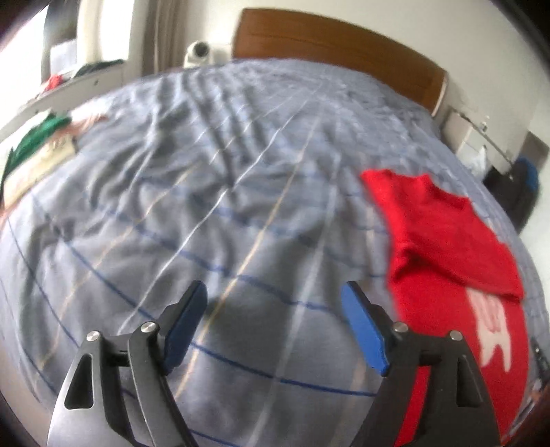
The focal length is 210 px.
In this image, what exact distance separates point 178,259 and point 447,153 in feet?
3.100

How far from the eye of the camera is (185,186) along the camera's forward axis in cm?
16.8

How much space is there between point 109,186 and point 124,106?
0.950ft

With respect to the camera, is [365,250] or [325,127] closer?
[365,250]

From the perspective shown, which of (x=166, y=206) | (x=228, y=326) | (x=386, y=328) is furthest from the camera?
(x=166, y=206)

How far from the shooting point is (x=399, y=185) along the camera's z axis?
0.247 m

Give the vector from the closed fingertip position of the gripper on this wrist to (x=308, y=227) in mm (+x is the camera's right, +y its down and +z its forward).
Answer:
(28, -33, 34)

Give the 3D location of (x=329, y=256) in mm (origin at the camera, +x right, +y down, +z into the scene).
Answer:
(41, 23, 150)

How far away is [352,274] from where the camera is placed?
0.473ft

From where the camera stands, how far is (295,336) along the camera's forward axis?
10.8 cm

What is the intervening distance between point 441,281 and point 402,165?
0.819ft

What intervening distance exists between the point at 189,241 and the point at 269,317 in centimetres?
7.2

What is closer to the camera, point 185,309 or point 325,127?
point 185,309

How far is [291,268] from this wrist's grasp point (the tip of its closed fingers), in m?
0.015

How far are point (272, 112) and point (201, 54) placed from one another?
1.621m

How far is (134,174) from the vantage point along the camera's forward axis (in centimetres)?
17.1

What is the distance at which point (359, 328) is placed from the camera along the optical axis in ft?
0.276

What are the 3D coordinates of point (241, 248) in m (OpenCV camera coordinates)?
(-0.022, 0.015, 0.141)

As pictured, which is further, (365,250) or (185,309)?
(365,250)

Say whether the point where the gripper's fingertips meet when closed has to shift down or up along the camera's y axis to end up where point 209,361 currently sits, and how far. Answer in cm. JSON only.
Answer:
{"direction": "down", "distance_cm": 3.6}

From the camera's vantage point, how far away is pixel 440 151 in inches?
23.15

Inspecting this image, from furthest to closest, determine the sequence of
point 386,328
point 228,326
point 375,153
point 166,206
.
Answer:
point 375,153 → point 166,206 → point 228,326 → point 386,328

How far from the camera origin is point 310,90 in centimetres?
66.5

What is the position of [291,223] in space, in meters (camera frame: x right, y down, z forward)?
(0.014, -0.001, 0.164)

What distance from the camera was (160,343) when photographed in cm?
6.0

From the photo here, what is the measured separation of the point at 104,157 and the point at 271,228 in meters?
0.214

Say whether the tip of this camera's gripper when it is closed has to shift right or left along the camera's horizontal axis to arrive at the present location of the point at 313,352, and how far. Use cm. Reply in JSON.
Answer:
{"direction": "right", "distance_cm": 2.3}
